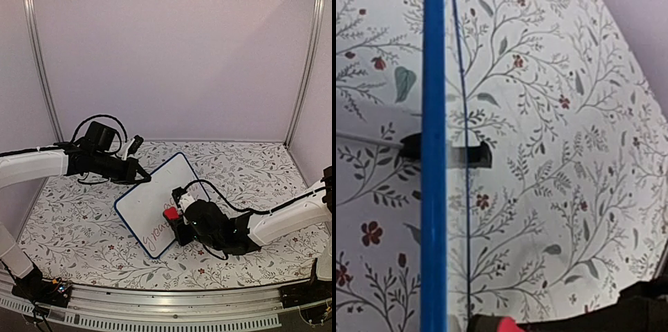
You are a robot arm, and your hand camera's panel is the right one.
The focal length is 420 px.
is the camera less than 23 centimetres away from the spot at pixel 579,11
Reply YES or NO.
NO

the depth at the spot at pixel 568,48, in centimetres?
50.4 centimetres

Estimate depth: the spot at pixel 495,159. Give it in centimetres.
36.3 centimetres

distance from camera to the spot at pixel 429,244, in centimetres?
8.7 centimetres

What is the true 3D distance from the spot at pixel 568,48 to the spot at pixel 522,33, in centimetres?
8.6 centimetres

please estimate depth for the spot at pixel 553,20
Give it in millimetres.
499 millimetres

